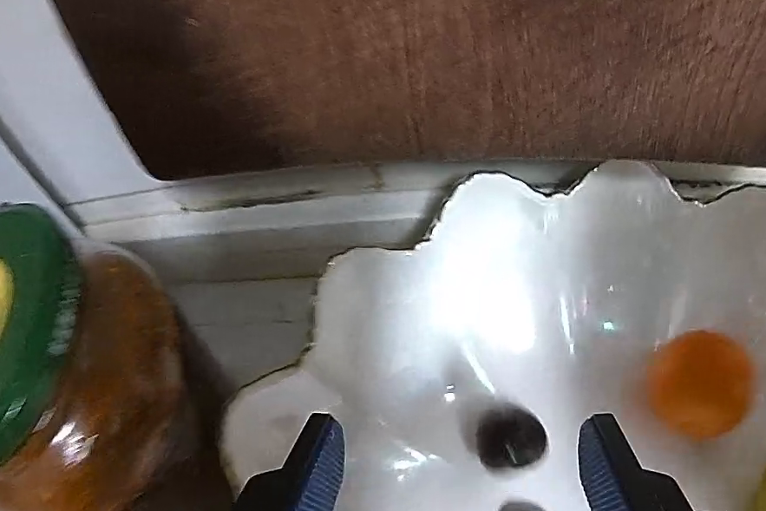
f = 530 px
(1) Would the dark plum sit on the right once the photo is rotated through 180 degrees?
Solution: No.
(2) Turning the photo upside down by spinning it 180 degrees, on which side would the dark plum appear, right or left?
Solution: Left.
